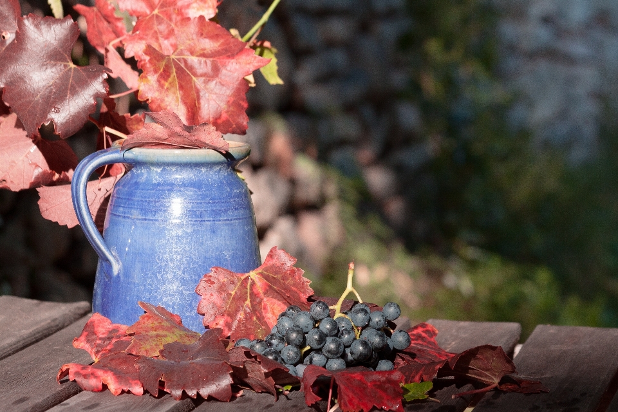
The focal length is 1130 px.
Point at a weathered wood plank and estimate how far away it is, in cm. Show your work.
Pixel: (476, 335)
Opposite edges: (438, 333), (519, 336)
Size in pixels = √((519 - 438)² + (336 - 333)²) = 81 px
True size ≈ 8.6 cm
Distance from the camera = focal length · true size / size in pixels = 1130 · 8.6 / 81 = 120.0 cm
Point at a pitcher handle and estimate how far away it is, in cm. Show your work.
Pixel: (84, 203)
Opposite edges: (91, 154), (105, 271)
Size in pixels = √((105 - 91)² + (271 - 154)²) = 118 px
True size ≈ 11.4 cm
Distance from the camera = focal length · true size / size in pixels = 1130 · 11.4 / 118 = 109.2 cm
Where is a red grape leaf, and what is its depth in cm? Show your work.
Pixel: (201, 76)
Opposite edges: (141, 57), (246, 91)
Size in pixels = √((246 - 141)² + (91 - 57)²) = 110 px
True size ≈ 11.2 cm
Distance from the camera = focal length · true size / size in pixels = 1130 · 11.2 / 110 = 115.1 cm
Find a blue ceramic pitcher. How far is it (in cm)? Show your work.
Pixel: (167, 227)
Opposite edges: (93, 308), (243, 143)
Size in pixels = √((243 - 93)² + (308 - 143)²) = 223 px
True size ≈ 21.6 cm
Distance from the camera = focal length · true size / size in pixels = 1130 · 21.6 / 223 = 109.5 cm
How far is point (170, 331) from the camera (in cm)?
102.8
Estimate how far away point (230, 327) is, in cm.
104.6
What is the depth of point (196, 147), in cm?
109.1
